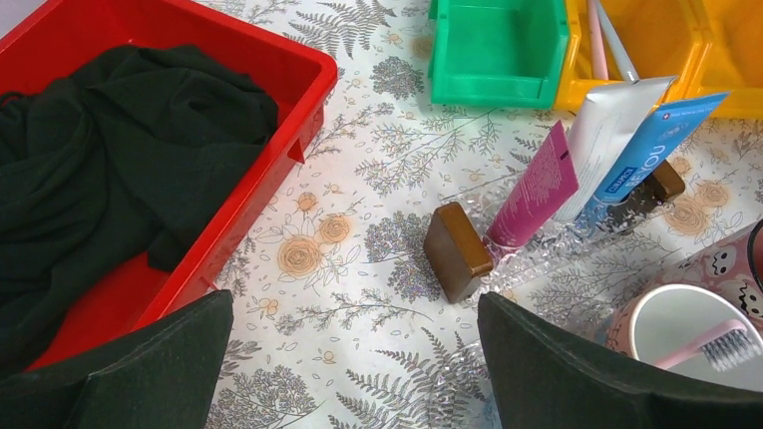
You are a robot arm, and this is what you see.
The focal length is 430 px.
1. distance left right from fingers to the brown block at (x=458, y=256)?
Right: 0.07 m
2. Distance, please: fingertips to the brush at (x=725, y=344).
0.26 m
3. How long is a straight line from the fingertips to the mug at (x=678, y=309)?
0.25 m
4. How far past the fingertips, in the pointing direction, is the brown block at (x=458, y=256)?
0.11 m
